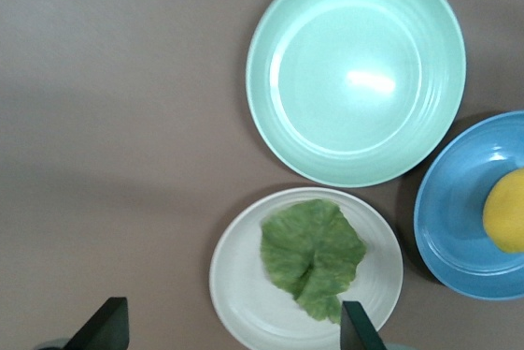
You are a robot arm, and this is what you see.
Is the mint-green plate at x=358, y=64 neither right of the centre nor in the exact middle of the photo?

no

Hand placement for shoving the wrinkled pale green lettuce leaf away from the gripper: left or right side of it, from the camera's view?

left

Scanning the image from left to right, would you reach the wrinkled pale green lettuce leaf before or after the gripper?

after

